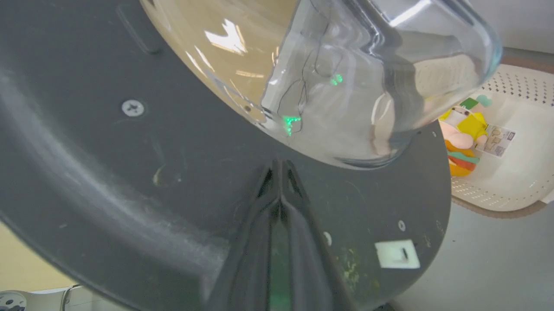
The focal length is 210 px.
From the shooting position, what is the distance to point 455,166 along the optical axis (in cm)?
44.1

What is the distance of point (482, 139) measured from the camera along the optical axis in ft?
1.402

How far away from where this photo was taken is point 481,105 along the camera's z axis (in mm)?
431

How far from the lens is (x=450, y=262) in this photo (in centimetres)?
45.7

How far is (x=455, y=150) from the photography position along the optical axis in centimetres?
43.9

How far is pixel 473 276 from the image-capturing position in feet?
1.378

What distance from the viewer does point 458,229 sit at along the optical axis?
453 mm

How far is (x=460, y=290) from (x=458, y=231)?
124 millimetres

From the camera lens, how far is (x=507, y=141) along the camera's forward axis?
0.395 metres

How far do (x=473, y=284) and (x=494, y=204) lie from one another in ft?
0.792

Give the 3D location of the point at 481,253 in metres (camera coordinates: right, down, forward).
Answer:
(0.425, 0.209, 0.416)

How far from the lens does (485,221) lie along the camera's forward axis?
1.371ft

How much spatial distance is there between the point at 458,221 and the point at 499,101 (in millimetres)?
263

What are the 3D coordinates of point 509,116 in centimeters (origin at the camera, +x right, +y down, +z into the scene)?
(45.7, -6.9, 39.4)

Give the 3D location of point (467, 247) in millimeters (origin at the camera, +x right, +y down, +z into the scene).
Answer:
(411, 205, 437)
